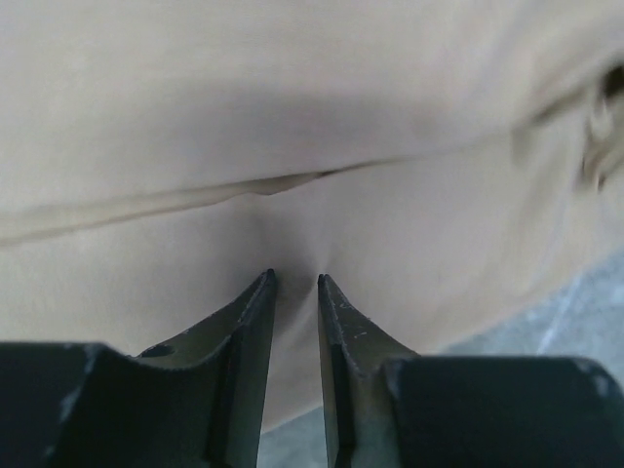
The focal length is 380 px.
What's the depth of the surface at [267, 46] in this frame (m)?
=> Depth: 0.132 meters.
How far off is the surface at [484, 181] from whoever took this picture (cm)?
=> Roughly 18.3 centimeters from the viewpoint.
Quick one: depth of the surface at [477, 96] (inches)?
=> About 6.5 inches.
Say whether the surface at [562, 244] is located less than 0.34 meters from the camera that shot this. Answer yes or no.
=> Yes
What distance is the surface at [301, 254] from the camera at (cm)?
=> Roughly 15.6 centimeters from the viewpoint.
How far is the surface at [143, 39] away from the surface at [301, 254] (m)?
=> Best guess: 0.093 meters.
